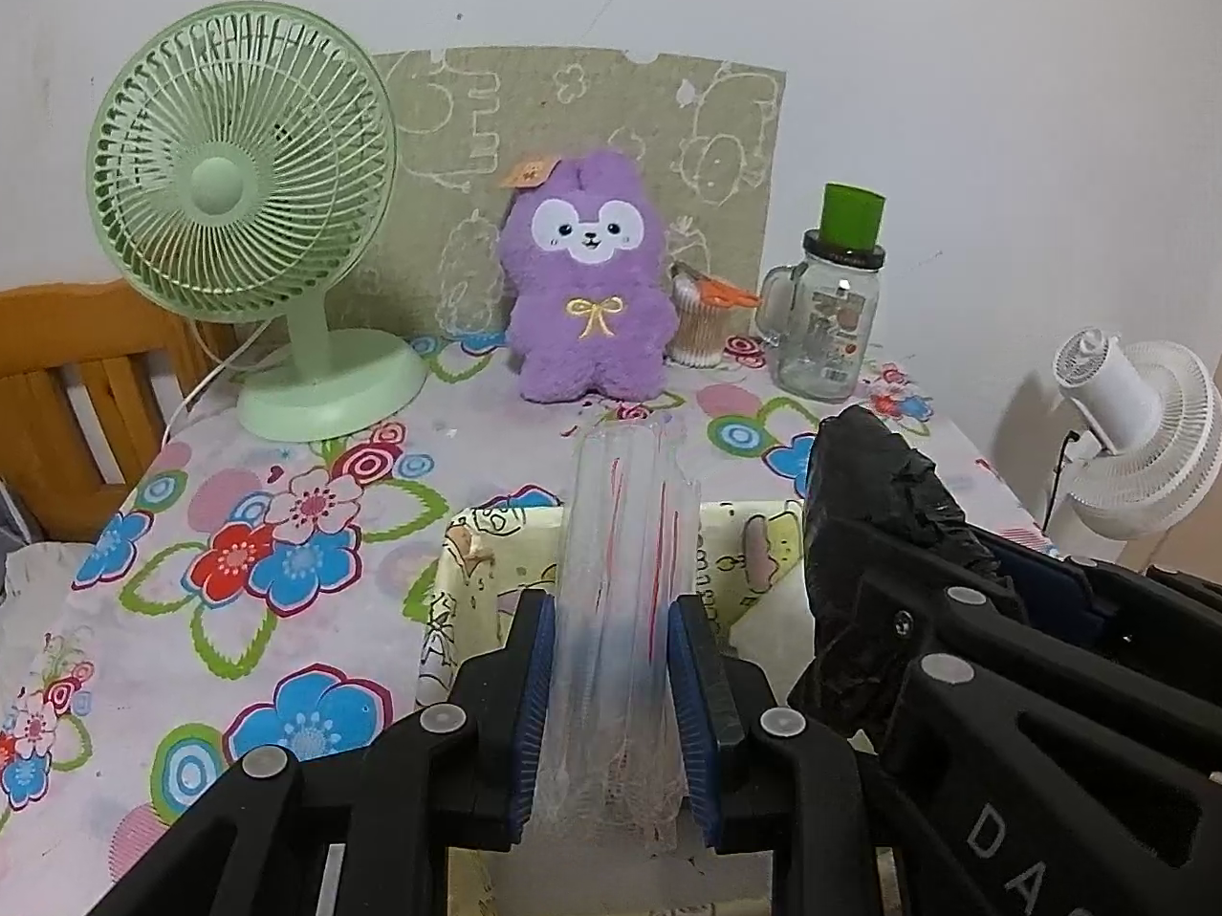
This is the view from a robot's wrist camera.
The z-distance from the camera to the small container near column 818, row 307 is 45 cm.
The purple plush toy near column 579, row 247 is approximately 12 cm in width.
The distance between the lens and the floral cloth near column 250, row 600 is 29 cm.
